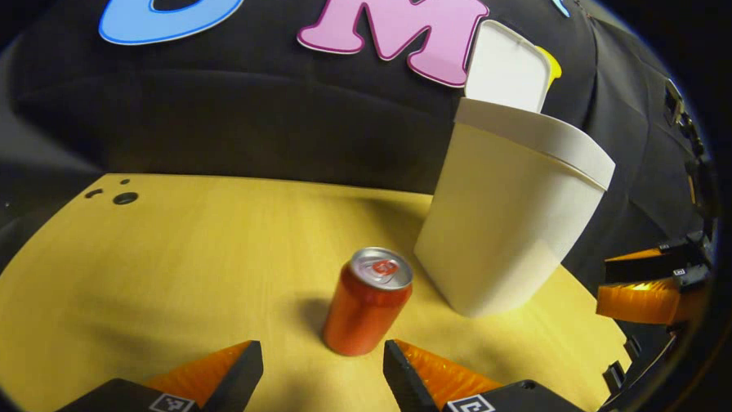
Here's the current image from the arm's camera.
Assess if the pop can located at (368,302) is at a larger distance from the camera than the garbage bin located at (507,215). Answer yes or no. No
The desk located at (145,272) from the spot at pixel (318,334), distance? 22.8 centimeters
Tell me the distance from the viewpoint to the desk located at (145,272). 22.3 centimeters
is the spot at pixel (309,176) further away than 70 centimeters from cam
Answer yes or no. No
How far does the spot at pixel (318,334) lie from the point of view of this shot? 23.6 centimeters
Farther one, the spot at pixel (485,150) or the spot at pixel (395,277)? The spot at pixel (485,150)
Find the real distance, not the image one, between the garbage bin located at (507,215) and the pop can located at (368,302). 18.6 centimeters
